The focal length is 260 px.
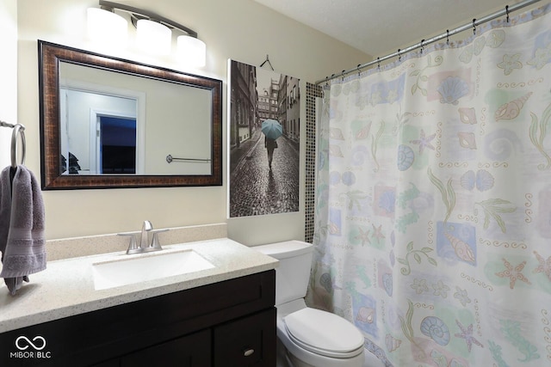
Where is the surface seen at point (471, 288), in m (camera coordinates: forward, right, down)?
(1.34, 1.01, 0.54)

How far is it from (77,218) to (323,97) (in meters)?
1.87

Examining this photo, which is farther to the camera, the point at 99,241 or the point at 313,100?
the point at 313,100

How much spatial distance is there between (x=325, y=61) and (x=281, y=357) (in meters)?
2.25

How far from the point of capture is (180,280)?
967 mm

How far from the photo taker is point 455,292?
4.61 ft

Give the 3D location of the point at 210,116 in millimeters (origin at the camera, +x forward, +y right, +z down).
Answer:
(1622, -405, -418)

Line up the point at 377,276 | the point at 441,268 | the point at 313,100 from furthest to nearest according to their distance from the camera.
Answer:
the point at 313,100
the point at 377,276
the point at 441,268

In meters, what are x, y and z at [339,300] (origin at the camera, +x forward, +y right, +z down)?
(1.98, 0.49, 0.89)

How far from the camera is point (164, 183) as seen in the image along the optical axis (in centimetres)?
148

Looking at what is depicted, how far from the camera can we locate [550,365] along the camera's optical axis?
111 centimetres

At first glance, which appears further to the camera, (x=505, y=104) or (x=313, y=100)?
(x=313, y=100)

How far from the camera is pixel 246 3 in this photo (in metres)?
1.74

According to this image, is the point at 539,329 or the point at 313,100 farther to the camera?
the point at 313,100

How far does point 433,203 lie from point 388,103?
70 centimetres

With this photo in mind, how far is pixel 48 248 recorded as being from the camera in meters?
1.18

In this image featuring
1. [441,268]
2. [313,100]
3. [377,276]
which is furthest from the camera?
[313,100]

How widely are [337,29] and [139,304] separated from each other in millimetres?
2246

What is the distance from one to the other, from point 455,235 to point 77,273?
1.80 meters

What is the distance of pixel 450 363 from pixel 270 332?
1046mm

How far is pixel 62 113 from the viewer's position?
1.21 metres

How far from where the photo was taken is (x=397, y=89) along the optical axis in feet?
5.43

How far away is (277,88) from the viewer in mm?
1895
